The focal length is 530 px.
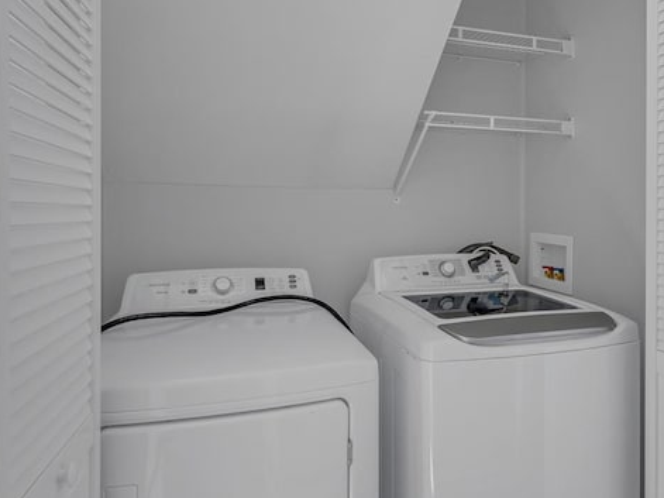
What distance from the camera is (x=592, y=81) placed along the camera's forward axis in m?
1.99

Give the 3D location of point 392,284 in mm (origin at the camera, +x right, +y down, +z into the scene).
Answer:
(243, 139, 2103)

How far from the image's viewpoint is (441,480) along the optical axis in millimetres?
1445

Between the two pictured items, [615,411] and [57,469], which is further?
[615,411]

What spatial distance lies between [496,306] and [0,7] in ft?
5.32

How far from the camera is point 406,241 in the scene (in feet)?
7.73

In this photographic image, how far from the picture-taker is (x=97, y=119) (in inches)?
41.8

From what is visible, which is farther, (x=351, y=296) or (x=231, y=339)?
(x=351, y=296)

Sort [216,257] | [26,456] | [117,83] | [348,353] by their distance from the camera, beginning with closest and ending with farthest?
1. [26,456]
2. [348,353]
3. [117,83]
4. [216,257]

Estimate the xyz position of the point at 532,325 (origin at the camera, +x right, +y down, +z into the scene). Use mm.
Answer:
(591, 225, 1533)

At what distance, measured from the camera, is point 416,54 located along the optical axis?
6.00ft

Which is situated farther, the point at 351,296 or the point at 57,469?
the point at 351,296

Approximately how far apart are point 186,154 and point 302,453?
1.22 m

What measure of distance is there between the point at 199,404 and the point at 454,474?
713 millimetres

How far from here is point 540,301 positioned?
1.91 meters

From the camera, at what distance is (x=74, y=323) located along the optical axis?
966mm

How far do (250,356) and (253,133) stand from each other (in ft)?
3.12

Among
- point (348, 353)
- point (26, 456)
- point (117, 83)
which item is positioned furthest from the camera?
point (117, 83)

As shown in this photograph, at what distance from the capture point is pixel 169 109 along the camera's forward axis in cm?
191

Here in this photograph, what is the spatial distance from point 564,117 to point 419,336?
1278 mm

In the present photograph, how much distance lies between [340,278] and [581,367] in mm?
1078

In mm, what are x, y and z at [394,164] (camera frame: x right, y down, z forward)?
(264, -358, 2218)

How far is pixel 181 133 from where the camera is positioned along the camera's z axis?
1.98m
